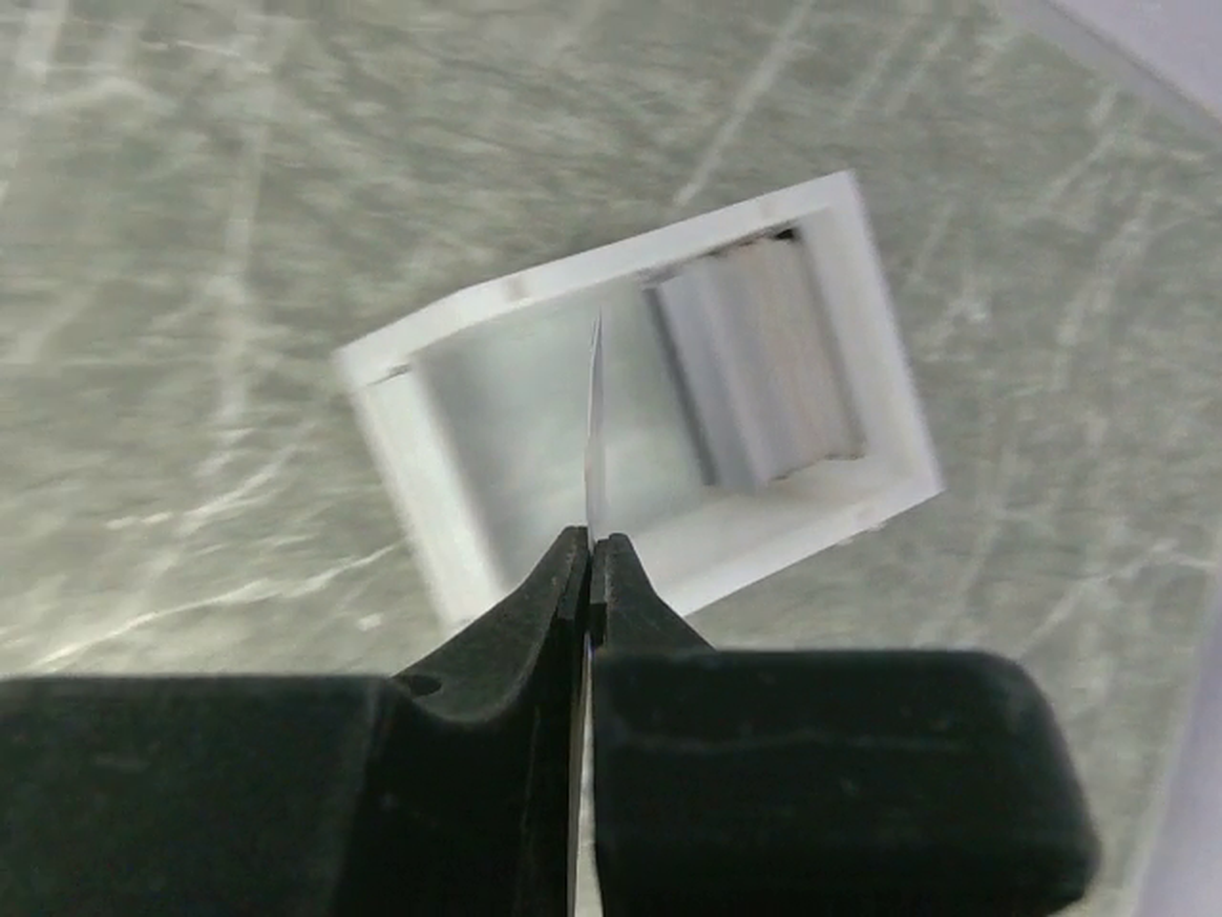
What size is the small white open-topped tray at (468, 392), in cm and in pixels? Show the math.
Real size ~ 19.9 cm
Edges: (398, 506), (901, 349)
Size in the image = sqrt((901 - 398)**2 + (506 - 349)**2) = 527 px
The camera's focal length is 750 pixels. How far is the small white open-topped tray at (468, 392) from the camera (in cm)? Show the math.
Depth = focal length * real size / size in the image = 750 * 19.9 / 527 = 28.3 cm
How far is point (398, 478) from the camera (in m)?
0.266
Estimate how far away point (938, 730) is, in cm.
3.1
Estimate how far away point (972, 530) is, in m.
0.376
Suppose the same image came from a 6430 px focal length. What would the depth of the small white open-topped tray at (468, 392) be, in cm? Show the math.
Depth = focal length * real size / size in the image = 6430 * 19.9 / 527 = 242.8 cm
